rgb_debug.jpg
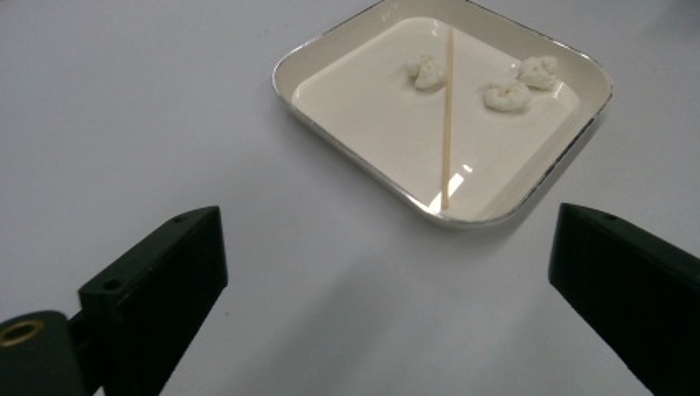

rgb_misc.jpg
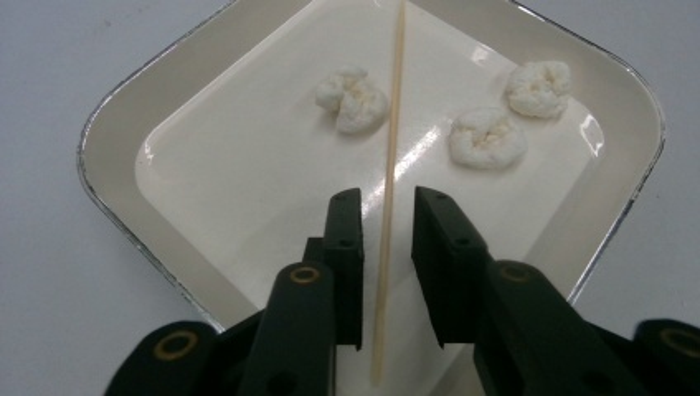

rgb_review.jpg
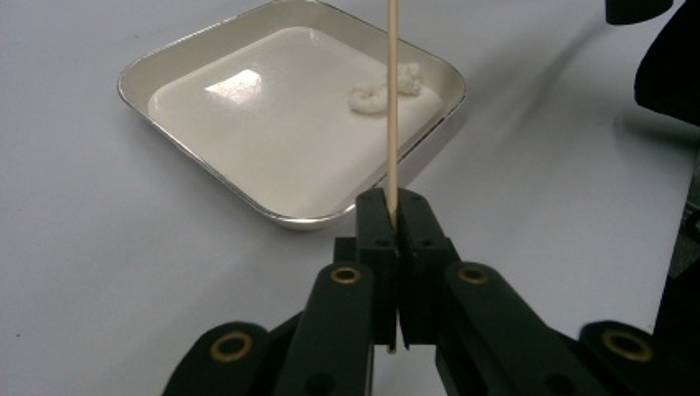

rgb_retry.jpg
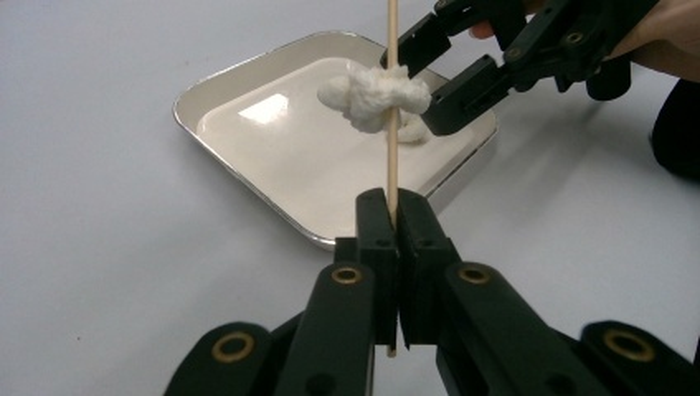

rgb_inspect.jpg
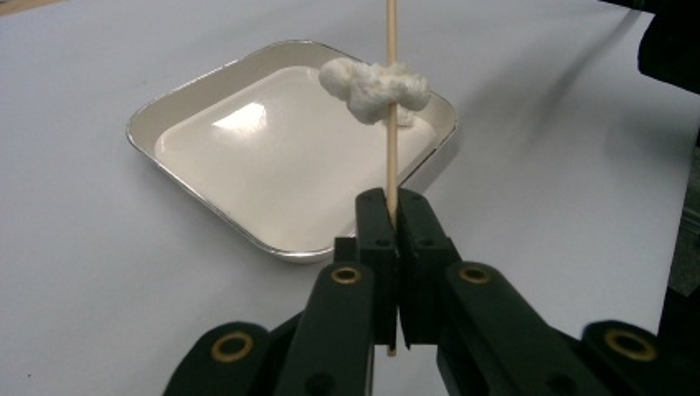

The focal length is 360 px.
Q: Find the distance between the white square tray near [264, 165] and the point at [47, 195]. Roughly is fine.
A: 112 mm
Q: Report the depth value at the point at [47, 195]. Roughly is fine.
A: 185 mm
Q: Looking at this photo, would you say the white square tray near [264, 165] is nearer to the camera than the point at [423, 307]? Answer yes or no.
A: no
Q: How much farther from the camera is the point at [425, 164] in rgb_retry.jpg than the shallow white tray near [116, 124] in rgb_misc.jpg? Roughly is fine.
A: 88 mm
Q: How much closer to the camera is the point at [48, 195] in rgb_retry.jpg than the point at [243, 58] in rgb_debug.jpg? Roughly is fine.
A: 60 mm
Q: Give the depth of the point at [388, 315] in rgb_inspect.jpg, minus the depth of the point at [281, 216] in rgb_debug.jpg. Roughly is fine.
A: -93 mm
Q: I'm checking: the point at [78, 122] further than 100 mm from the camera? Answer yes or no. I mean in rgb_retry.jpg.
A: yes
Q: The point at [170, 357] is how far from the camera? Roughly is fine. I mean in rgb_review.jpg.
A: 126 mm
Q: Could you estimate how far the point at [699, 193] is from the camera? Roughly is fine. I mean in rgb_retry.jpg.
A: 212 mm
